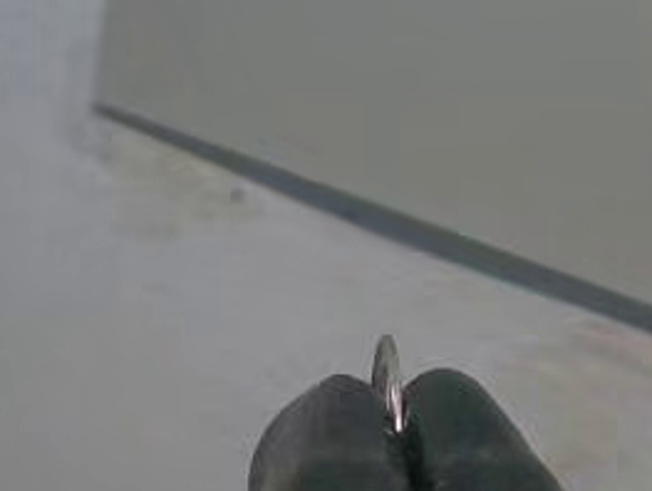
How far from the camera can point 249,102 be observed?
0.42m

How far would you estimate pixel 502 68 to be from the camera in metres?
0.36

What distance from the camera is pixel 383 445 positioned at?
7.8 cm

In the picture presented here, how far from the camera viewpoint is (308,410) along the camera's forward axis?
0.09m

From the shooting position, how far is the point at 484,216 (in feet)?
1.20

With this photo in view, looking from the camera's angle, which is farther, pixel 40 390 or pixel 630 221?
pixel 40 390

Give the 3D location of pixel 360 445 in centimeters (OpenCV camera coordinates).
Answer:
(0.3, 1.5, 7.7)

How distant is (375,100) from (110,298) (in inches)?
6.86

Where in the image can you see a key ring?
(383, 370)

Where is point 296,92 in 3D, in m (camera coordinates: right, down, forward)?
(-0.012, -0.059, 0.405)

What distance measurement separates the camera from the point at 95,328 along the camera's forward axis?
19.26 inches

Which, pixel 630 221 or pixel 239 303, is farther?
pixel 239 303

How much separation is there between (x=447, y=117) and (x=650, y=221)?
8.1cm

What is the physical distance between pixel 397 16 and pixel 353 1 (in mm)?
20

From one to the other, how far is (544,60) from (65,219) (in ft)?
0.82

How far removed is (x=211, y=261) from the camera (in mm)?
442

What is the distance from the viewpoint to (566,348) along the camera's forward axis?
14.03 inches

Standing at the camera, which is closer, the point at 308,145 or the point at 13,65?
the point at 308,145
